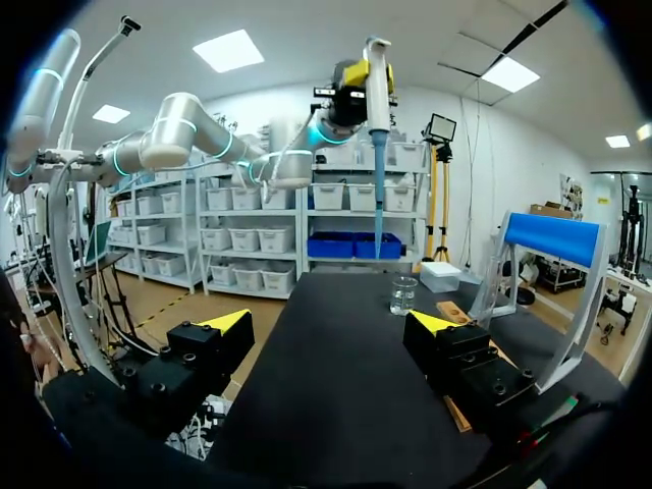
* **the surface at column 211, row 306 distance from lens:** 191 cm
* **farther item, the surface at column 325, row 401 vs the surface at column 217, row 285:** the surface at column 217, row 285
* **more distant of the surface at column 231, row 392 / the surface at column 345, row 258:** the surface at column 345, row 258
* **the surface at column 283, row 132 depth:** 42 cm
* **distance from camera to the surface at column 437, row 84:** 194 cm
